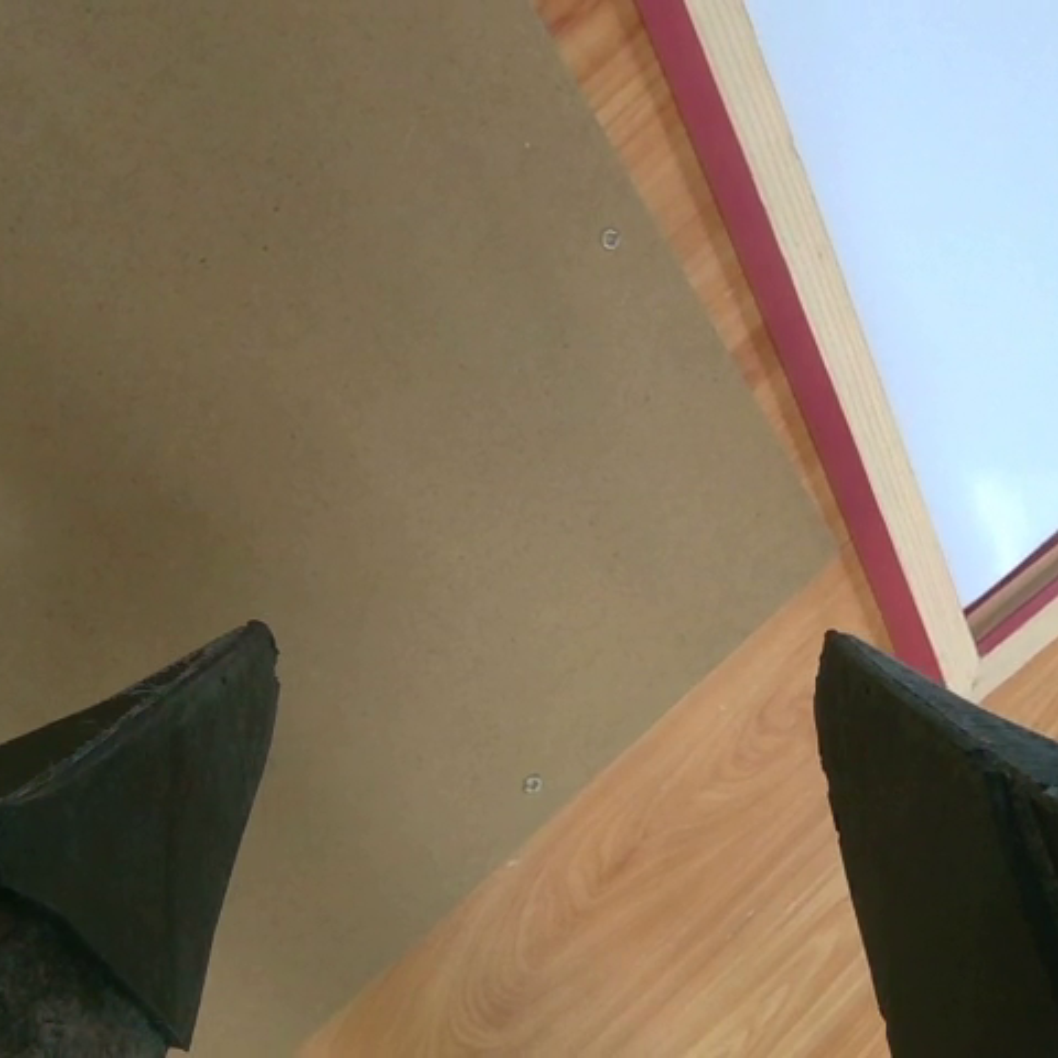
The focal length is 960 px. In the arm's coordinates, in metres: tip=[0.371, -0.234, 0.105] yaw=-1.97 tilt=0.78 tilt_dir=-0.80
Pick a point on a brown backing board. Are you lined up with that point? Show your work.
Brown backing board: at (133, 336)
Where the gripper would land if it went straight down: (410, 542)
Gap right in the image ≈ -0.059 m
Gap up in the image ≈ 0.048 m
Image right, in the arm's axes = (cos(yaw), sin(yaw)) = (cos(-1.97), sin(-1.97)) = (-0.389, -0.921)
Image up, in the arm's axes = (-sin(yaw), cos(yaw)) = (0.921, -0.389)
Move = gap right · image right + gap up · image up = -0.059 · (-0.389, -0.921) + 0.048 · (0.921, -0.389) = (0.067, 0.036) m
Goal = tip + move = (0.371, -0.234) + (0.067, 0.036) = (0.438, -0.198) m
Distance to move = √(0.067² + 0.036²) = 0.076 m
Lined up (within 0.02 m)? 0.076 ≥ 0.02, so no
